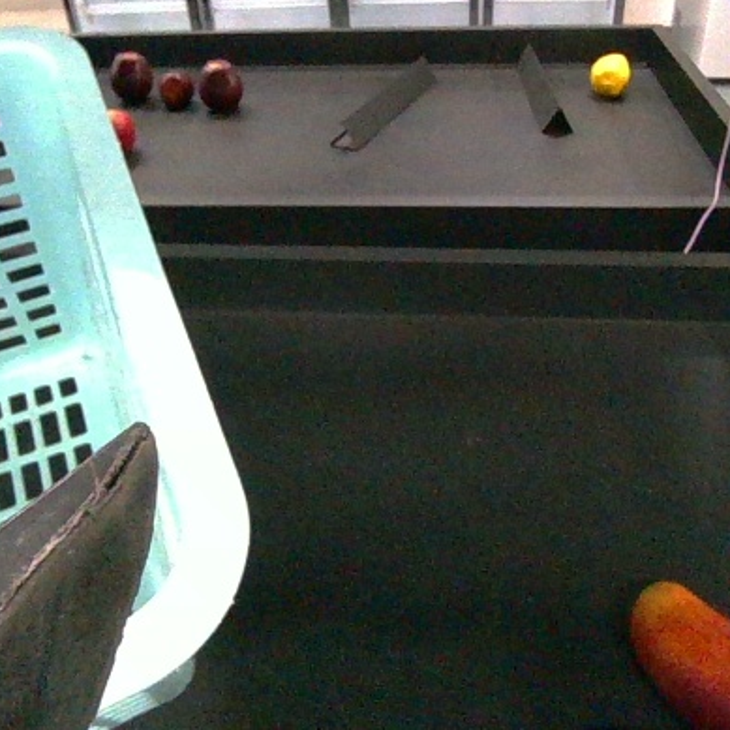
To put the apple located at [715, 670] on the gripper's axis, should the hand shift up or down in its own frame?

down

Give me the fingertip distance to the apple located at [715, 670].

420 mm

